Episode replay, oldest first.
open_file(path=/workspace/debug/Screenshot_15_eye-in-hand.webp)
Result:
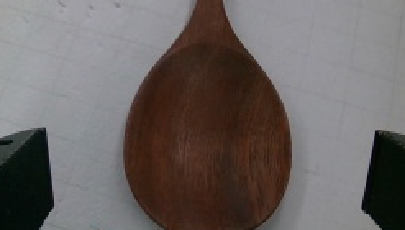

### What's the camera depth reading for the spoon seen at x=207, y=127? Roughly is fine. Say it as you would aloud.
One hundred sixty-two millimetres.

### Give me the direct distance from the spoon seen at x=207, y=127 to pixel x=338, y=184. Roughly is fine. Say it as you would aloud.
Sixty-eight millimetres.

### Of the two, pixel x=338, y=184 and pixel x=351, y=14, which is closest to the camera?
Pixel x=338, y=184.

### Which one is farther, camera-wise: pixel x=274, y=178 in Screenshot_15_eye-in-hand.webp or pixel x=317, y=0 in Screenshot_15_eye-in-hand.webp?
Pixel x=317, y=0 in Screenshot_15_eye-in-hand.webp.

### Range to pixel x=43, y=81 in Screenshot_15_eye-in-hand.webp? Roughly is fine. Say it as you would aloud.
One hundred seventy-three millimetres.

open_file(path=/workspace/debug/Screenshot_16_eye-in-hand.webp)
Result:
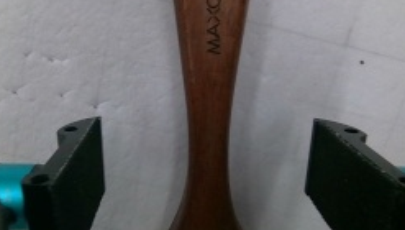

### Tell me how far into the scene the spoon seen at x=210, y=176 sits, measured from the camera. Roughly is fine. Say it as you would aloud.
Ninety-nine millimetres.

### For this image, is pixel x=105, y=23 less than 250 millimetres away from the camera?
Yes.

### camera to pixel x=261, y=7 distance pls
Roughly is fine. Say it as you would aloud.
One hundred eight millimetres.

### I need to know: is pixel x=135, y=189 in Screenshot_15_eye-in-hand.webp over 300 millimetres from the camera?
No.

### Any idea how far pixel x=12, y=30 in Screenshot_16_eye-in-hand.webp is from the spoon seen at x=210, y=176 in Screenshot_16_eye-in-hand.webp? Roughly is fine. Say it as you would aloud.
Seventy-three millimetres.

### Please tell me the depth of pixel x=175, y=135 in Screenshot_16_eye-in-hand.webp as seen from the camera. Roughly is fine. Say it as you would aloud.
One hundred fifteen millimetres.

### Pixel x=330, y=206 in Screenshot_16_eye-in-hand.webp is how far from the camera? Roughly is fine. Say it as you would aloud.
Eighty-nine millimetres.

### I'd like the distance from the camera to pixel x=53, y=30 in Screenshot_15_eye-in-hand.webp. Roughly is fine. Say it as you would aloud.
One hundred eighty-three millimetres.

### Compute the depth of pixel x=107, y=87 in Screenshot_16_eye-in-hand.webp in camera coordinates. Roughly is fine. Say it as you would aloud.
One hundred nine millimetres.

